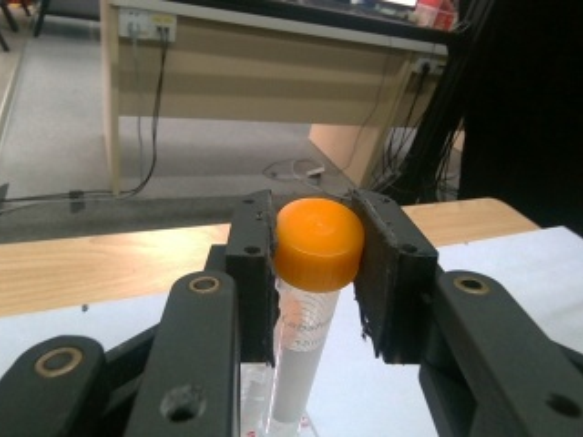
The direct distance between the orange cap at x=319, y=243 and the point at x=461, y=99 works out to 1.48m.
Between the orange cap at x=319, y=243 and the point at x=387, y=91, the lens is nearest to the orange cap at x=319, y=243.
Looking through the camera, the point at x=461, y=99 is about 1.39m away.
